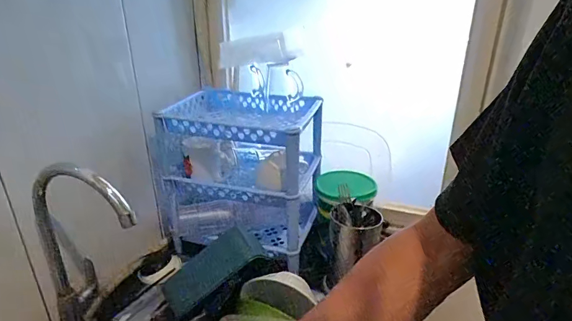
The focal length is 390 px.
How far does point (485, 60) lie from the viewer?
2.383 ft

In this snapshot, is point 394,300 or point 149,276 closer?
point 394,300

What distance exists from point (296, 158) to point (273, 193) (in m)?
0.079

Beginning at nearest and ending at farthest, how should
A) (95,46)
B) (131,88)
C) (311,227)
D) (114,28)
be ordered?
(114,28) < (95,46) < (311,227) < (131,88)

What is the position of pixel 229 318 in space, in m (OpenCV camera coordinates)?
(-0.097, 0.272, 0.664)

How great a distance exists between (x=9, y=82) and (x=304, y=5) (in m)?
0.700

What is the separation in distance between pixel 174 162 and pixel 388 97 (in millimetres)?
492

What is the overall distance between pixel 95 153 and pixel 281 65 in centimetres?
72.8

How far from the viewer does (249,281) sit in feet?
2.190

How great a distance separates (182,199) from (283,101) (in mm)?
295

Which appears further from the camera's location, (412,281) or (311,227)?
(311,227)

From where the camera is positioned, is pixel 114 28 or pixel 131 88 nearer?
pixel 114 28

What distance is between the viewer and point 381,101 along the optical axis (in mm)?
867

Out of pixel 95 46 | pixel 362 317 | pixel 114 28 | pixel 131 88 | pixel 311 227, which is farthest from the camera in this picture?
pixel 131 88

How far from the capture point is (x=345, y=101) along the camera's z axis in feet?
2.739

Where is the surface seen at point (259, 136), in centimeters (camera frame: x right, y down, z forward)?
(-4.9, -4.3, 69.7)

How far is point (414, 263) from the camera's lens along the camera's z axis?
372 mm

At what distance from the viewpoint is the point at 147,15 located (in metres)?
0.620

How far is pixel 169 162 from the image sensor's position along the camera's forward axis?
0.797 metres

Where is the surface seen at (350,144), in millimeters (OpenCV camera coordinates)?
(144, -37, 862)

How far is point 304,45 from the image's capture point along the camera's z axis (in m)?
0.716

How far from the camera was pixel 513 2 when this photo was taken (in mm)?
664

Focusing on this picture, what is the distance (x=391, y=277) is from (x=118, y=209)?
1.136 feet
